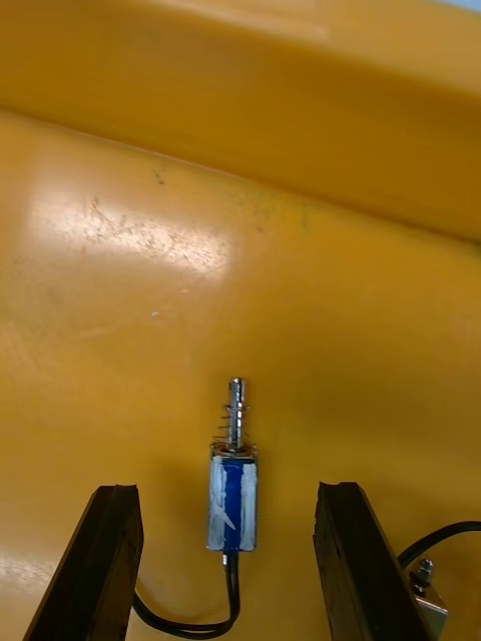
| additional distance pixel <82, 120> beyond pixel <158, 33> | 4.9 cm. |
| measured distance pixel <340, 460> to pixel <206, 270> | 7.9 cm. |
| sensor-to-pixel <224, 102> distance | 9.9 cm. |
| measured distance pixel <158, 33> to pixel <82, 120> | 6.0 cm. |
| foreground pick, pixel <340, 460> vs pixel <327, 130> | Pixel <327, 130>. |
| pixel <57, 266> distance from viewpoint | 13.8 cm. |
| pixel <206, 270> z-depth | 13.7 cm. |
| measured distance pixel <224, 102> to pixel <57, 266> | 8.0 cm. |
